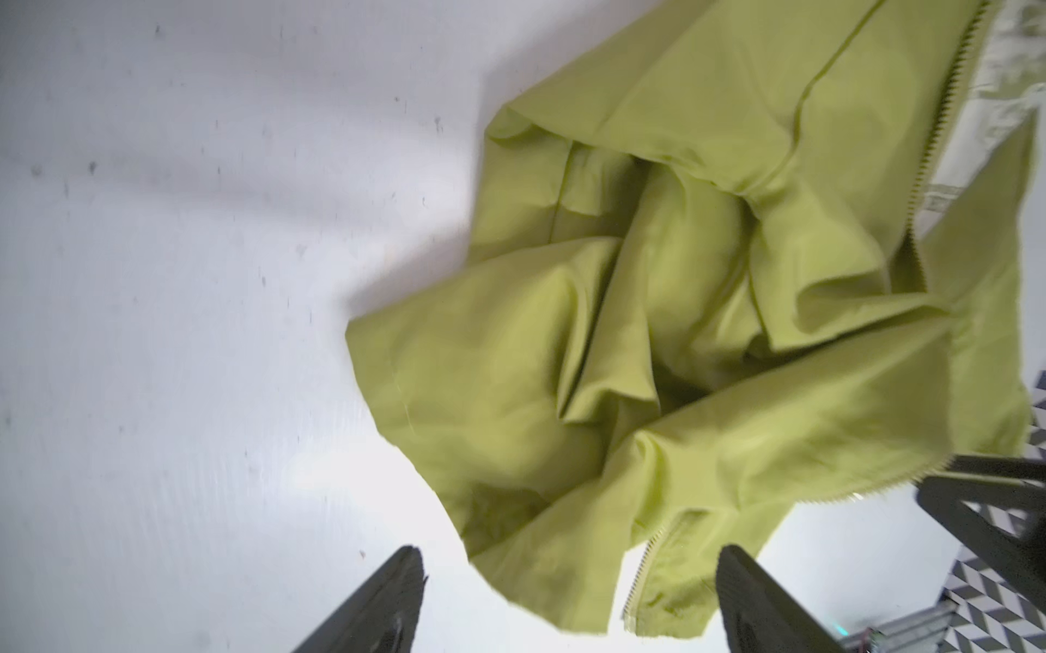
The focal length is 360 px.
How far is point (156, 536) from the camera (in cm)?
16.7
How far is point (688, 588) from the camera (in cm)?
32.2
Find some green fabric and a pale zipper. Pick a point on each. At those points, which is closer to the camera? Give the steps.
Green fabric: at (692, 352), depth ≈ 20.8 cm
Pale zipper: at (956, 85), depth ≈ 23.1 cm
Compare the depths: 20.8 < 23.1
Answer: green fabric
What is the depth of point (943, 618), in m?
0.585
